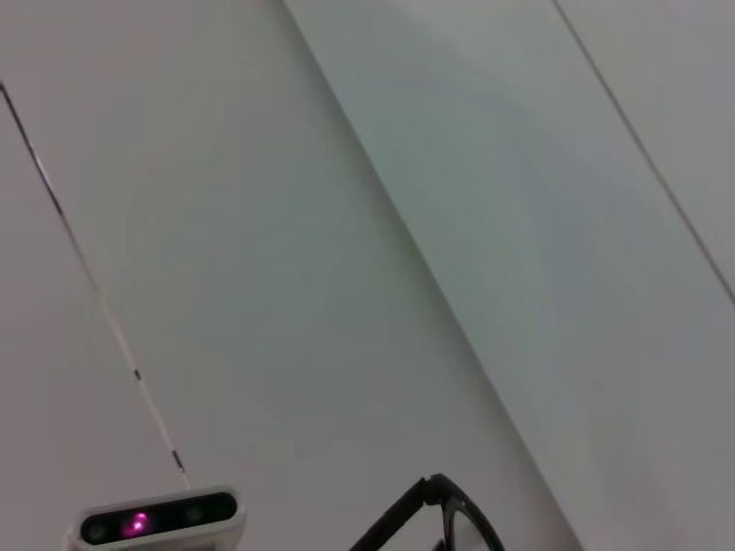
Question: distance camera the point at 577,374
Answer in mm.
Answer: 672 mm

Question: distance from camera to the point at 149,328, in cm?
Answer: 71.0 cm

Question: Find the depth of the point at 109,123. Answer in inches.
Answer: 29.4 in

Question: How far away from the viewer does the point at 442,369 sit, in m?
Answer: 0.800 m

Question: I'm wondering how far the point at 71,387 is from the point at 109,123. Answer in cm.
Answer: 28.0 cm

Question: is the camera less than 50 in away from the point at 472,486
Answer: Yes

